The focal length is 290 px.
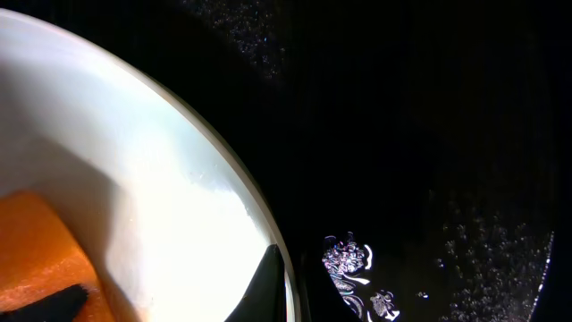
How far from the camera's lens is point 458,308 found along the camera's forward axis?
0.306 ft

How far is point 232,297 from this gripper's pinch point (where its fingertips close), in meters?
0.028

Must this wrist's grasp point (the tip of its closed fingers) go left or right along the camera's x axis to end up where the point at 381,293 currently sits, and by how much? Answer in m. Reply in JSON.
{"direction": "right", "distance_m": 0.033}

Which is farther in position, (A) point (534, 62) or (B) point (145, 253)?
(B) point (145, 253)

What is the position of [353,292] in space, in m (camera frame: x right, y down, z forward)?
(0.024, 0.045, 0.099)

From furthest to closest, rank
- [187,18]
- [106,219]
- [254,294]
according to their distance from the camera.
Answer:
[106,219] > [187,18] > [254,294]

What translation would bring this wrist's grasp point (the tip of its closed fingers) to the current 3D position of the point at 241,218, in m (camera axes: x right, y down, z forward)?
(-0.014, -0.015, 0.001)

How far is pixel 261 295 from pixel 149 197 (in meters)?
0.058

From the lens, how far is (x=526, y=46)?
0.070 metres

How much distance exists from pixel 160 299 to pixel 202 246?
1.32 inches

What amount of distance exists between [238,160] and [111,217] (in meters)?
0.055

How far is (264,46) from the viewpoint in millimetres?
82

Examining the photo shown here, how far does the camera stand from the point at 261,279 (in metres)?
0.070

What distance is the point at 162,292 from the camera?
11.2 centimetres

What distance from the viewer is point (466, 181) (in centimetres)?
8.1

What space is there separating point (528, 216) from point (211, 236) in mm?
97

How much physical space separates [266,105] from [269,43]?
0.68 inches

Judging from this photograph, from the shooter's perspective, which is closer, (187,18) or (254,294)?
(254,294)

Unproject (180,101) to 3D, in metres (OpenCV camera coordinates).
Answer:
(-0.031, -0.018, 0.088)

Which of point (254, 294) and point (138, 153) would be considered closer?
point (254, 294)

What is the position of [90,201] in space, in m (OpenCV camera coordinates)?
(-0.071, 0.015, 0.105)

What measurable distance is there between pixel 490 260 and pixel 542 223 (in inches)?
0.69

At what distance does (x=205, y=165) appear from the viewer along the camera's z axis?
0.303ft

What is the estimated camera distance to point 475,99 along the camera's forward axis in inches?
2.96

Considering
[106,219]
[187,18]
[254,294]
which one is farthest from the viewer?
[106,219]

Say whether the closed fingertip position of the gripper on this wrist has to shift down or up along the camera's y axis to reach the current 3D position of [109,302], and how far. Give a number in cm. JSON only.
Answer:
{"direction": "down", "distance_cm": 2.3}

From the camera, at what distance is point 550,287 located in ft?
0.281
